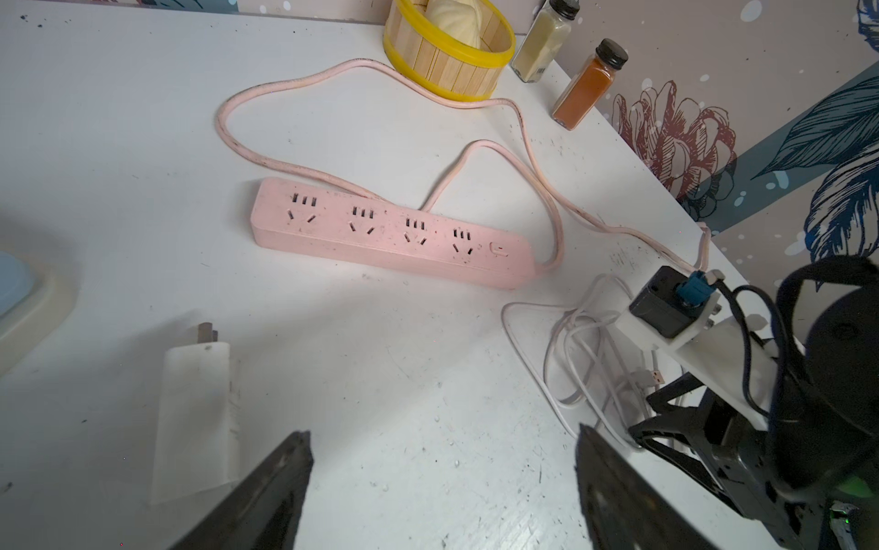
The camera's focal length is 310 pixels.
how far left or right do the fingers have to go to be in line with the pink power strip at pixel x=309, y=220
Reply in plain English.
Maybe 9.2 centimeters to the left.
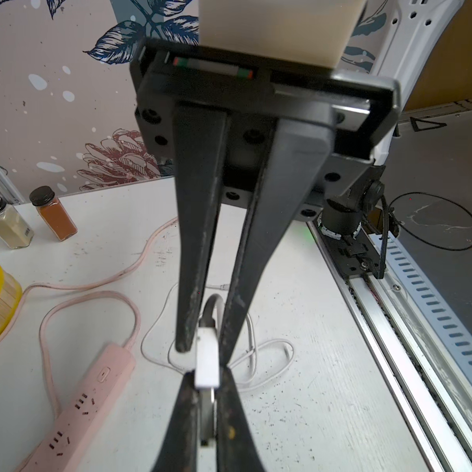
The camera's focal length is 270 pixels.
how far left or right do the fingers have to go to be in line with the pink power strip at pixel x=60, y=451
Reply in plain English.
Maybe 16.3 centimeters to the left.
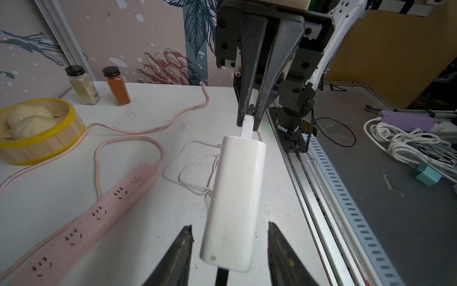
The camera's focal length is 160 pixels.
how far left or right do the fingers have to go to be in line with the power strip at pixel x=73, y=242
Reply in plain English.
Maybe 24.6 centimeters to the left.
